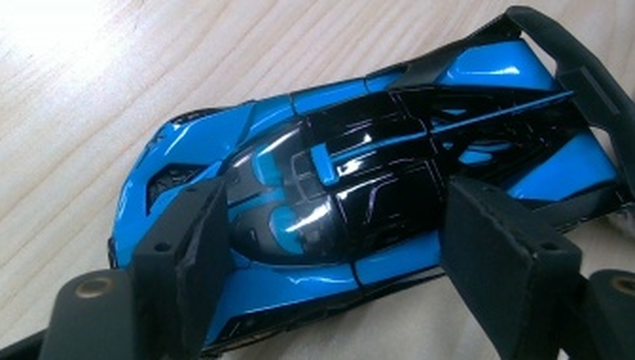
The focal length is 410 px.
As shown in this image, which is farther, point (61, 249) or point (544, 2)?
point (544, 2)

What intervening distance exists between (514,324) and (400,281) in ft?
0.09

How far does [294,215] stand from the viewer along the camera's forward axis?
0.09 m

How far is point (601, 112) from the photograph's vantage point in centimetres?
11.9

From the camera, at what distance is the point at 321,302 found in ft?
0.30

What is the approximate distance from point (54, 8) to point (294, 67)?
109 mm

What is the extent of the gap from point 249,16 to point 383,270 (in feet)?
0.41

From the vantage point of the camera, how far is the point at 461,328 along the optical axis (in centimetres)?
12.2

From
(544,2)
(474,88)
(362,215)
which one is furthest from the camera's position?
(544,2)

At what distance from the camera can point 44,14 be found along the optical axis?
0.17m

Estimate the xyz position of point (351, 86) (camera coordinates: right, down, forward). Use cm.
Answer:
(0.9, -2.5, 11.2)

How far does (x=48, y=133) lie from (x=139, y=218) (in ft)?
0.26

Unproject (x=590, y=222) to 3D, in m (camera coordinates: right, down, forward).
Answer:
(0.089, 0.014, 0.138)

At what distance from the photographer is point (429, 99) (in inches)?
4.48

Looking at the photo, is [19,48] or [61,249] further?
[19,48]

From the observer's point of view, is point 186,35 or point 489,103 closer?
point 489,103

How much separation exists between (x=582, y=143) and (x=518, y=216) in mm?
57

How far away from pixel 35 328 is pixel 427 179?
119 mm

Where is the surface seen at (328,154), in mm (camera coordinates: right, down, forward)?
(2, -6, 93)

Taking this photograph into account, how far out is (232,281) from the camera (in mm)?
87

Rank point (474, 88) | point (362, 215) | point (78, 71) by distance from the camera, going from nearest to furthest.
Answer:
1. point (362, 215)
2. point (474, 88)
3. point (78, 71)

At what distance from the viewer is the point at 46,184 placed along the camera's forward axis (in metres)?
0.14

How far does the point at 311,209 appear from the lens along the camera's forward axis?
9.0 cm
